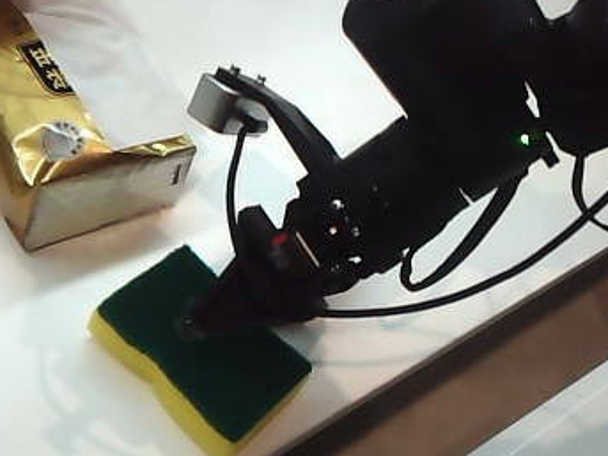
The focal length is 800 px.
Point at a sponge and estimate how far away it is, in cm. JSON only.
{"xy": [220, 385], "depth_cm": 41.7}
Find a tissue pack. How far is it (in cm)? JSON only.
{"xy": [64, 181], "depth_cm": 41.9}
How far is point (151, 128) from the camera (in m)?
0.454
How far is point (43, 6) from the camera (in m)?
0.462
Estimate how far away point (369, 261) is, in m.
0.382
